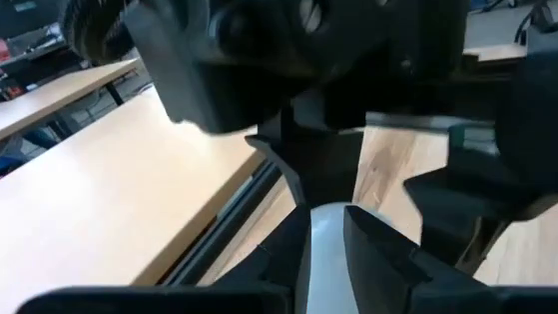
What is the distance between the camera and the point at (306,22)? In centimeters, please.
Roughly 6.8 centimeters.
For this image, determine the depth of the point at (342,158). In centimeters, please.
That's 16.6 centimeters.
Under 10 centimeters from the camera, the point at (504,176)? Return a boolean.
True
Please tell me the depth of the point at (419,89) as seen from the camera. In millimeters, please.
Somewhere near 101 millimeters.
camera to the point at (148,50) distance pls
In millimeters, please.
The camera is 95 millimeters from the point at (148,50).
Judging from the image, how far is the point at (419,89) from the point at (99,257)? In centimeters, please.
About 44.8 centimeters, straight-line.
